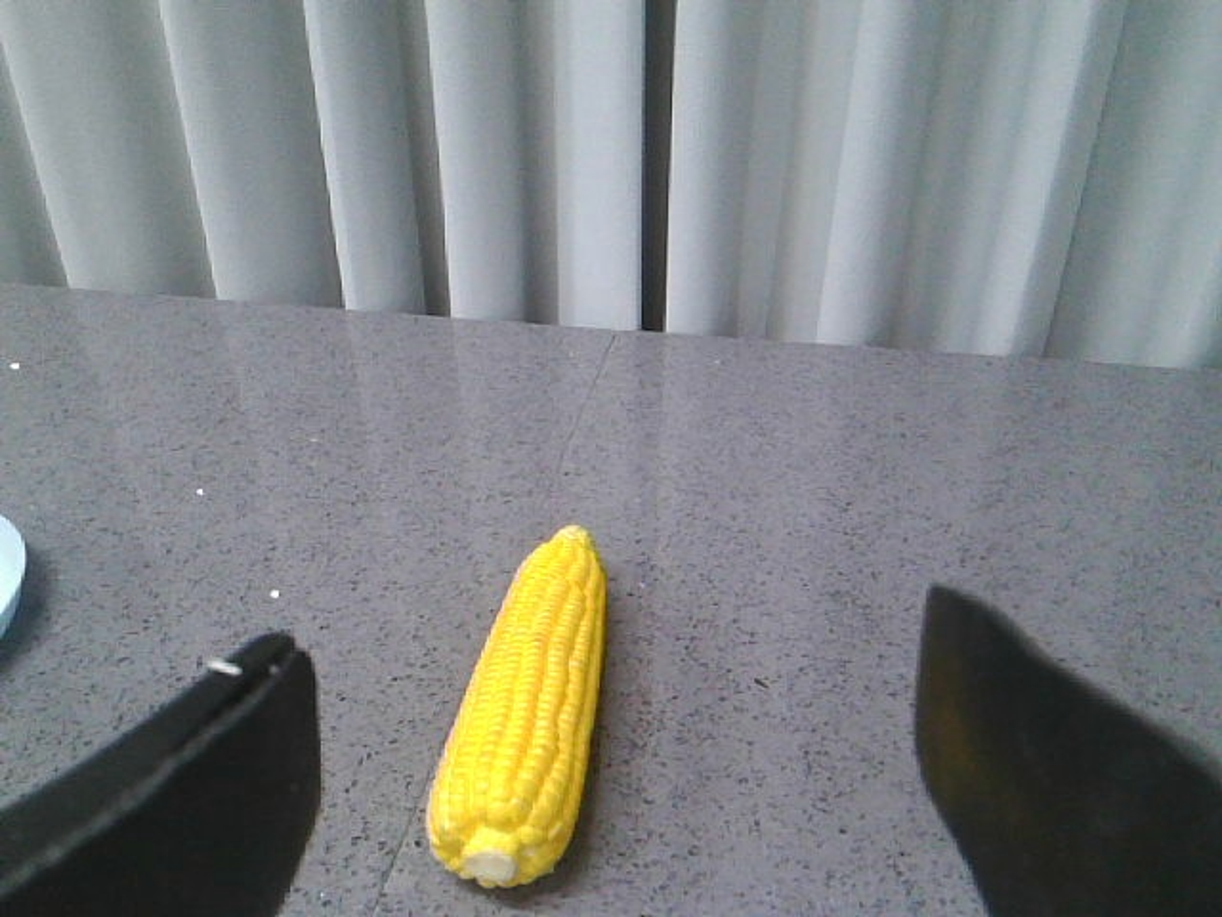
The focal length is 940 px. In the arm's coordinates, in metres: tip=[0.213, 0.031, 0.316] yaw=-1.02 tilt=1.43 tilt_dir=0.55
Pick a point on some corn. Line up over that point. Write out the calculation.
Corn: at (526, 709)
Spot straight below the gripper: below the picture
Error right in the picture ≈ -0.038 m
Error up in the picture ≈ 0.155 m
Picture right, in the arm's axes = (cos(yaw), sin(yaw)) = (cos(-1.02), sin(-1.02)) = (0.523, -0.852)
Picture up, in the arm's axes = (-sin(yaw), cos(yaw)) = (0.852, 0.523)
Move = error right · picture right + error up · picture up = -0.038 · (0.523, -0.852) + 0.155 · (0.852, 0.523) = (0.112, 0.113) m
Target = tip + move = (0.213, 0.031) + (0.112, 0.113) = (0.325, 0.144) m
Length of the move = √(0.112² + 0.113²) = 0.159 m
Lined up before moving (within 0.02 m)? 0.159 ≥ 0.02, so no
